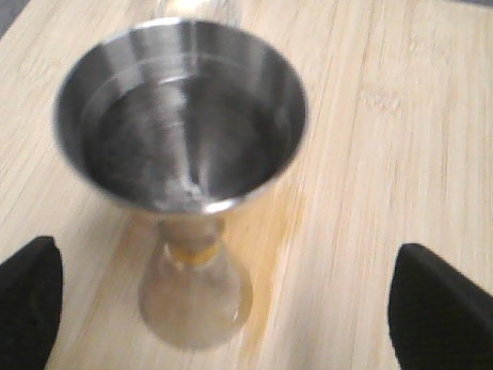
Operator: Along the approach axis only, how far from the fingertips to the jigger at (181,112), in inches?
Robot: about 0.9 inches
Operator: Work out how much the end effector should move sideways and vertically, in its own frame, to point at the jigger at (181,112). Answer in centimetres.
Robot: 1.1 centimetres left and 3.1 centimetres up
